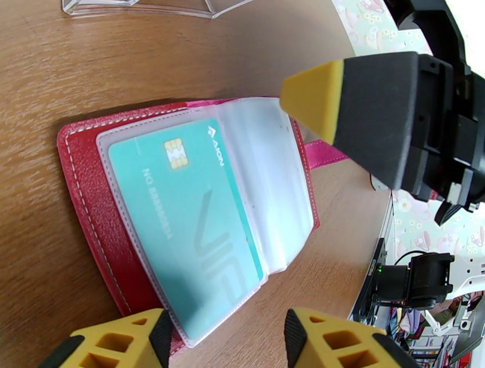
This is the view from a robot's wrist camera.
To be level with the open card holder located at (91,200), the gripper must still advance 8 mm.
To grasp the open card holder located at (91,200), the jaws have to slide left.
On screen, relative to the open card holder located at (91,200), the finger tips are lower.
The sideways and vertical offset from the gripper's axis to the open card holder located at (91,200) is 48 mm left and 47 mm up.
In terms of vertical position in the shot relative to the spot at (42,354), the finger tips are further up.
